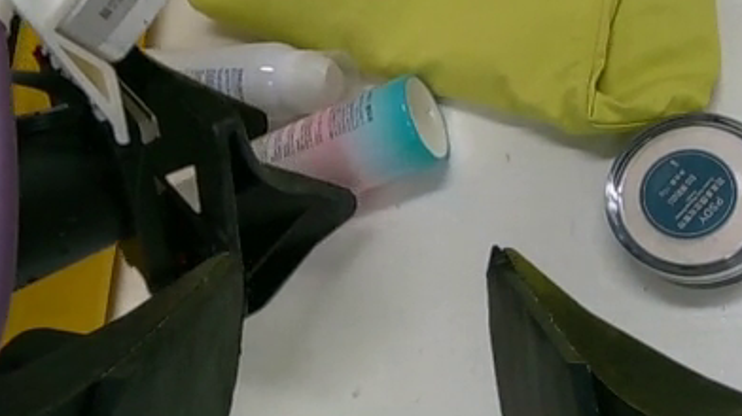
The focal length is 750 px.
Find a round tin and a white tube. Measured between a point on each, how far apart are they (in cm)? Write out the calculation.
Round tin: pixel (697, 193), depth ≈ 27.5 cm
White tube: pixel (284, 80), depth ≈ 38.5 cm
Offset across the image ≈ 17.6 cm
Depth offset = 38.5 − 27.5 = 11.0 cm
Total distance = √(offset across the image² + depth offset²) = √(17.6² + 11.0²) = 20.8 cm
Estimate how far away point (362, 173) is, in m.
0.348
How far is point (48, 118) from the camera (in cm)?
26.7
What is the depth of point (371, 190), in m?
0.379
